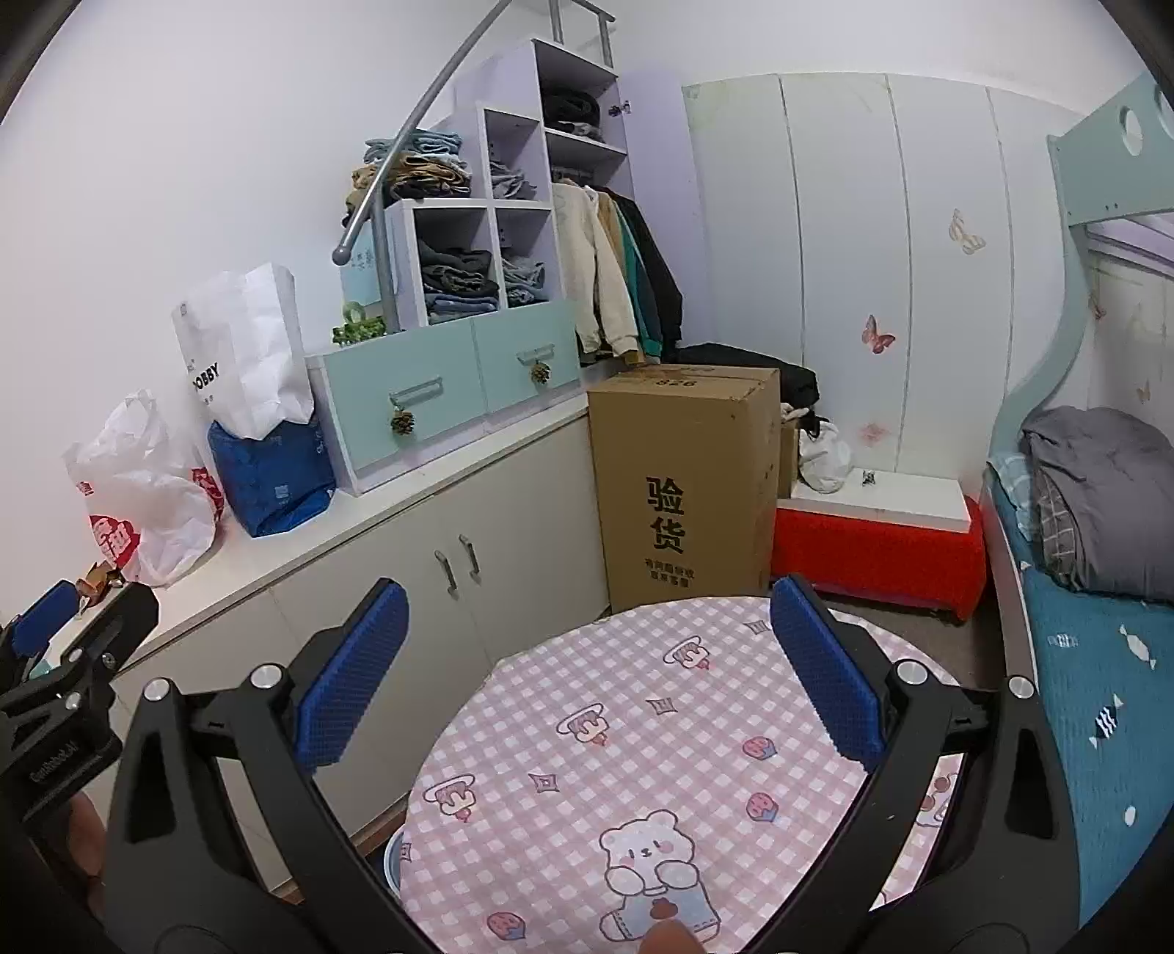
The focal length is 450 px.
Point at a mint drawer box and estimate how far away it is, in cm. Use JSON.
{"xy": [515, 339], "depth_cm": 111.0}
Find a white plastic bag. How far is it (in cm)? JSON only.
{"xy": [238, 332], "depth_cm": 61.5}
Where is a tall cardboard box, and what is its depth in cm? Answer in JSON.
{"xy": [682, 439], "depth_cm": 106.3}
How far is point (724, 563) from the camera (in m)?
1.13
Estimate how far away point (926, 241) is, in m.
1.05
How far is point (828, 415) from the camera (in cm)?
148.1
